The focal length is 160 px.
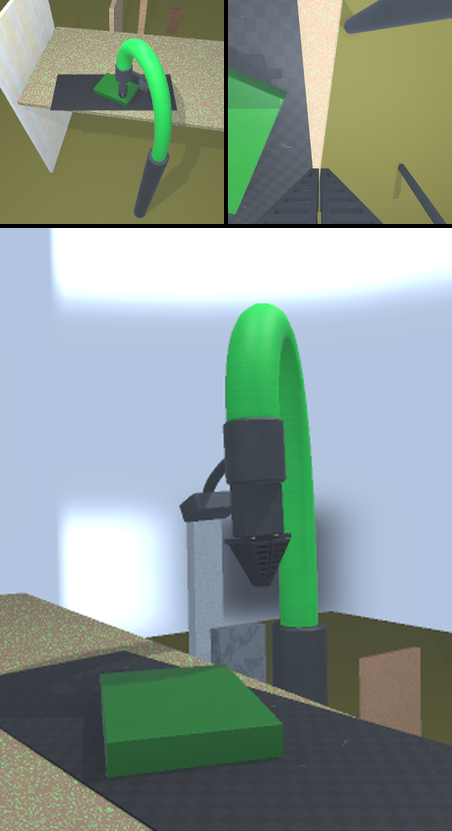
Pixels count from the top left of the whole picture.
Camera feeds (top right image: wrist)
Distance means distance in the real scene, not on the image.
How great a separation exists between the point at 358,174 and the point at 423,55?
3.605 ft

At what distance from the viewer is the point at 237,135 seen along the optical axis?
0.582 feet

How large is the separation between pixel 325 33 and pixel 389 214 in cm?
209.9

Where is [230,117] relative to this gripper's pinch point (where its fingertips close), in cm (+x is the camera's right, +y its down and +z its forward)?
(-10.5, -3.7, 6.3)

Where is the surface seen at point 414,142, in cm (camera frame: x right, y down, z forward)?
(63.1, 26.1, 146.9)

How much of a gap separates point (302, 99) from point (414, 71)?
1.186 m

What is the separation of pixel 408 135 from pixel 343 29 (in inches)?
38.49

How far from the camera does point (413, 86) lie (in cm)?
125.4

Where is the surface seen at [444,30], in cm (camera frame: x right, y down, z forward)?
(67.0, -52.6, 112.6)

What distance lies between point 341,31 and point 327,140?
2.649 feet

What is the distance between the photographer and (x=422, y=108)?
1.341m

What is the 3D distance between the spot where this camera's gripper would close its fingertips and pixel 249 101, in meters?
0.115

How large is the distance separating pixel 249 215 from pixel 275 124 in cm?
18.8

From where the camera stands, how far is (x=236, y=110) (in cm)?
16.6

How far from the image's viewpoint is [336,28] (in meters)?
0.177

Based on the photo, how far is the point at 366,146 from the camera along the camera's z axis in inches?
55.66

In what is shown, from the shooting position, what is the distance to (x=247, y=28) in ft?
0.530

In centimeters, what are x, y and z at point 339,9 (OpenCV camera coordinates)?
(-0.1, -10.6, 17.1)

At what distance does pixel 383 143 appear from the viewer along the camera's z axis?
1.427 metres

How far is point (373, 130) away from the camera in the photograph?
135.9 cm
